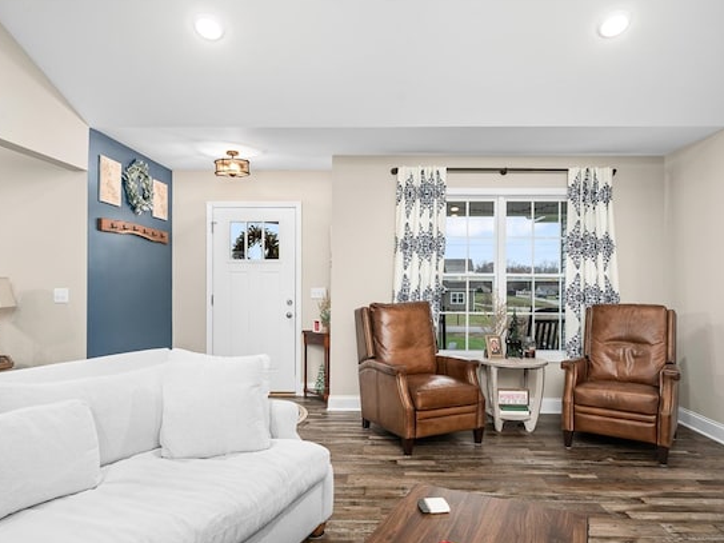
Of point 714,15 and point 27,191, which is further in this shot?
point 27,191

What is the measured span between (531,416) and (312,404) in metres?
2.10

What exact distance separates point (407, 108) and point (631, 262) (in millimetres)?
2617

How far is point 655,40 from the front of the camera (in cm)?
312

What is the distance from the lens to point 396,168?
465cm

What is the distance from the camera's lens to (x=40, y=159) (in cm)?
365

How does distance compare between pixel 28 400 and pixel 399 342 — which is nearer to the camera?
pixel 28 400

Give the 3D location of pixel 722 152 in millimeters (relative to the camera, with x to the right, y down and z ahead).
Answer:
(2842, -936, 3794)

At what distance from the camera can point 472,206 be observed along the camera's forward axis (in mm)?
4725

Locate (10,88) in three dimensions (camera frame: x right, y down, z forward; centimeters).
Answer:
(-227, -118, 334)

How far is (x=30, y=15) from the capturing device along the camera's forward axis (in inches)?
126

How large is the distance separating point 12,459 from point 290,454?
1.00 m

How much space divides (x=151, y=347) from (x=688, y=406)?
5000 mm

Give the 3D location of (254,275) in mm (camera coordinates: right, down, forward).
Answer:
(-1171, 45, 5476)

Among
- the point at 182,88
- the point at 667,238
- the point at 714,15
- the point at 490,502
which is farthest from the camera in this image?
the point at 667,238

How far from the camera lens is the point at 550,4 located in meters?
3.00

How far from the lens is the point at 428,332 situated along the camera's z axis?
425 centimetres

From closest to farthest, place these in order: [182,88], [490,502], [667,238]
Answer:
[490,502] < [182,88] < [667,238]

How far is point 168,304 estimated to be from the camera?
5.45 meters

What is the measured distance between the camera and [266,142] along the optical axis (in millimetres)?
4335

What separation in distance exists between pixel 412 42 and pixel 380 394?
253 cm

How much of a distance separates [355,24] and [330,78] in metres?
0.44
